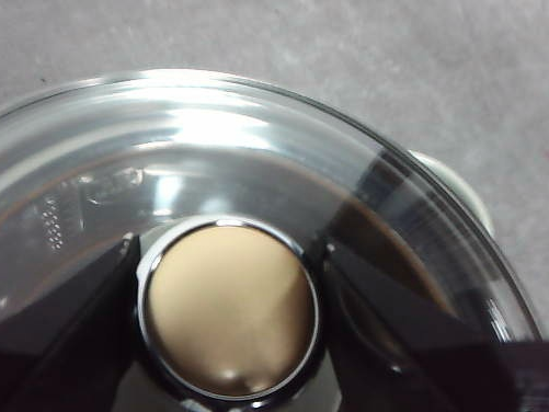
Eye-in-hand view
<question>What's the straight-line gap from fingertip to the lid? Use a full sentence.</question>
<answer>The distance from the fingertips to the lid is 0.089 m.</answer>
